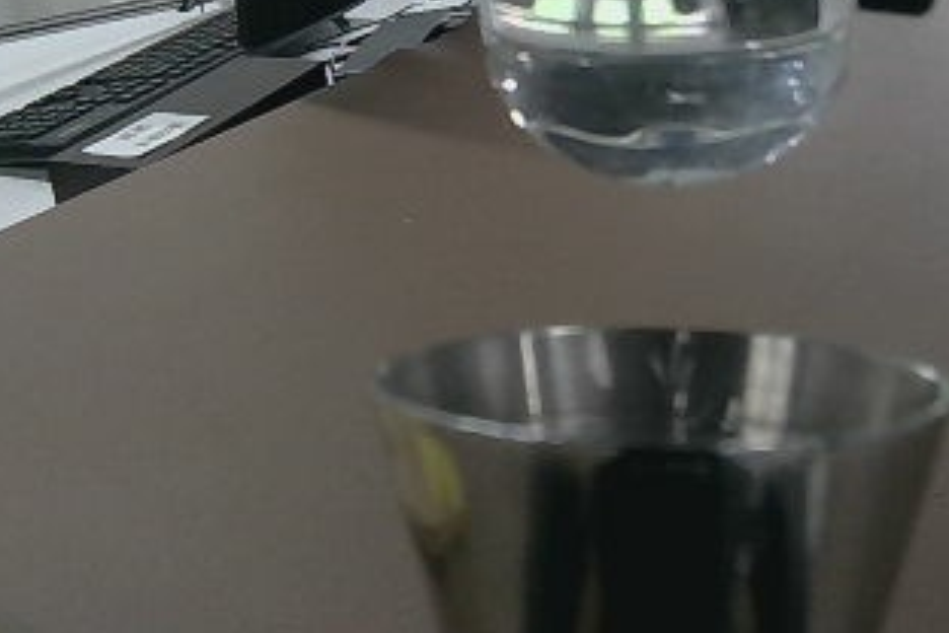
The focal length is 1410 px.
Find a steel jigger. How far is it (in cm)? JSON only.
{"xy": [661, 564], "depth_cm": 10.4}
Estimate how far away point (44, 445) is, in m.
0.539
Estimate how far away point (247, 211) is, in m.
0.741
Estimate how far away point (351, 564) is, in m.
0.455
